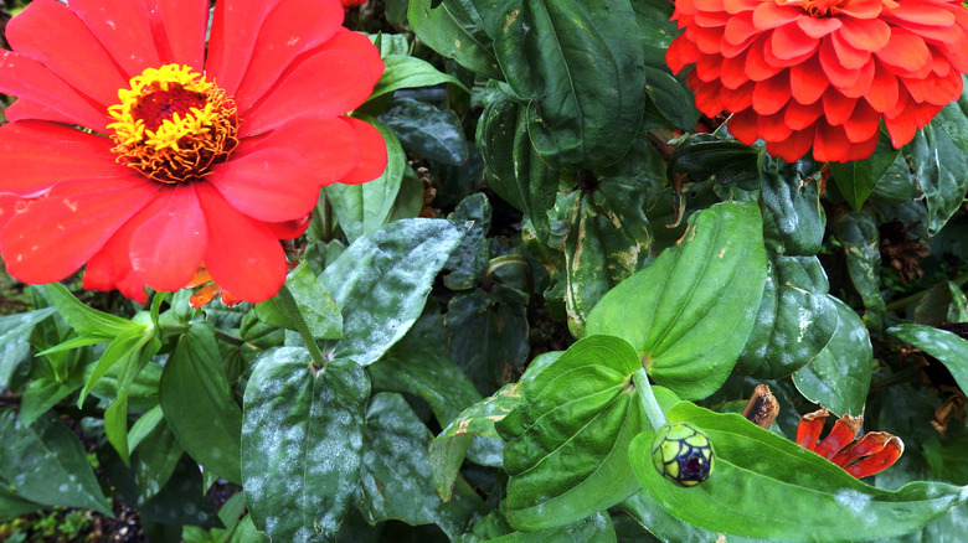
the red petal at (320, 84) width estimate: 13 mm
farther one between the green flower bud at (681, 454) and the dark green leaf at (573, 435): the dark green leaf
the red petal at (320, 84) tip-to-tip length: 32 mm
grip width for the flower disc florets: 25 mm
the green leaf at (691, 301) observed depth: 211 mm
